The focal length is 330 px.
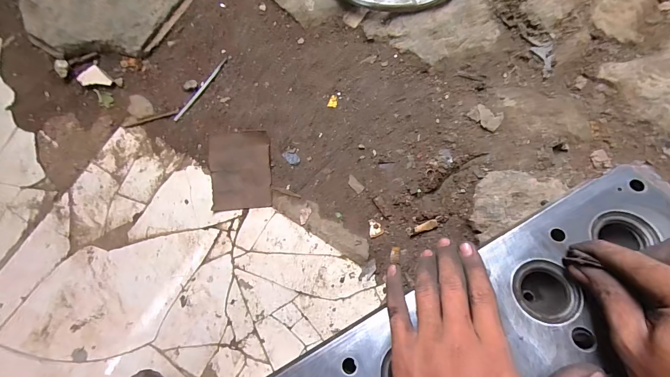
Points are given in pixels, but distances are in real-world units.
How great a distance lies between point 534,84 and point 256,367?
1.642 feet

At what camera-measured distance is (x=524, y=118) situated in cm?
41.9

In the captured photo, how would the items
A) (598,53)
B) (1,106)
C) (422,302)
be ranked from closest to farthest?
(422,302)
(1,106)
(598,53)

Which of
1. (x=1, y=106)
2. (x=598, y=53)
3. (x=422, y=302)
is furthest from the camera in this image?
(x=598, y=53)

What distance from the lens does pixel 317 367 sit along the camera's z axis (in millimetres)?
269

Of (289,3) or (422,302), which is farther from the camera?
(289,3)

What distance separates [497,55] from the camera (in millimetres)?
442

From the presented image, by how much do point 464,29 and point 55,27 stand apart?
523mm

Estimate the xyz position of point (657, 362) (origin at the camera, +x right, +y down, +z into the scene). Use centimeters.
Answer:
(18.8, 10.2, 18.9)

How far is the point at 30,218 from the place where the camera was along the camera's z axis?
0.386 metres

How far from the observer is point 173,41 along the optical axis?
0.436 metres

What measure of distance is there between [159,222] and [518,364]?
398 millimetres

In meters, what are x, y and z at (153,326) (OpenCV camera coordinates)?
(-0.210, 0.160, 0.377)

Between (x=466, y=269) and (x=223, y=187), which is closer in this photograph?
(x=466, y=269)

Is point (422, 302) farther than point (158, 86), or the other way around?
point (158, 86)

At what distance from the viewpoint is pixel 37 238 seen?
1.256 ft

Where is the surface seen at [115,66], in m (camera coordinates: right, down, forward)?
(-0.285, -0.159, 0.422)

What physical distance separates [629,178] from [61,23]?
651mm

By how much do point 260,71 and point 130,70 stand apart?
0.167m

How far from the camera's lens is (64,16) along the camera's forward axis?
410mm

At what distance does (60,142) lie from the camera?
1.354ft

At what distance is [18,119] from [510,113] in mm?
619

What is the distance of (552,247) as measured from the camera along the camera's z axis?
281 mm
